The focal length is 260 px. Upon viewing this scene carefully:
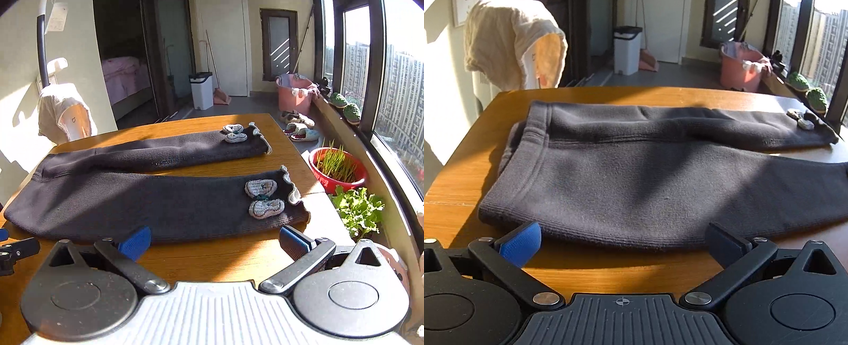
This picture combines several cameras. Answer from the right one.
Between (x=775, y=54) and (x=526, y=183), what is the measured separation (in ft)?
8.046

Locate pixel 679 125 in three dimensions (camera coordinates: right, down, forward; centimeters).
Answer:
(4.5, -4.9, 26.5)

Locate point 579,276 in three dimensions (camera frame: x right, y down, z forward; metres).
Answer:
(-0.038, 0.070, 0.161)

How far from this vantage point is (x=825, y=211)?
209 millimetres

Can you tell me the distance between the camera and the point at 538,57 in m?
0.451

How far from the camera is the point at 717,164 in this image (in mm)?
253

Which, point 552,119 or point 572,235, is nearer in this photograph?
point 572,235

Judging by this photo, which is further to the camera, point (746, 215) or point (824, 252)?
point (746, 215)

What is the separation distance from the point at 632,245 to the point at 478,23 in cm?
44.3

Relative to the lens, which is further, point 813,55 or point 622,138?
point 813,55

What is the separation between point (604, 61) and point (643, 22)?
56.8 cm

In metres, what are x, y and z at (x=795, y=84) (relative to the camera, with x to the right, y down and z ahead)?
(1.127, -0.591, 1.474)

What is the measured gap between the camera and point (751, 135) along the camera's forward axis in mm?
284

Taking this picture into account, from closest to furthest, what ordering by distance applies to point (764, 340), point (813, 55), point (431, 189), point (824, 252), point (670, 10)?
point (764, 340) < point (824, 252) < point (431, 189) < point (813, 55) < point (670, 10)

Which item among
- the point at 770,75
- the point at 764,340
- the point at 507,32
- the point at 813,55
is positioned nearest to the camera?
the point at 764,340

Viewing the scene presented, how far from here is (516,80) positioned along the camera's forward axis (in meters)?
0.411

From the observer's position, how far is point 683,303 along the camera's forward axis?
63mm

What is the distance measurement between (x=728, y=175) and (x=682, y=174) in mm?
49

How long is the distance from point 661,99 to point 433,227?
34.9cm

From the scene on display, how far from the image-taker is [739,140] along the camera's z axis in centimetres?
27.7

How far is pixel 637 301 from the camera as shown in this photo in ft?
0.203

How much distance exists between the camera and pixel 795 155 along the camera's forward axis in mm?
295

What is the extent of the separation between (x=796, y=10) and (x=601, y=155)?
2.379m
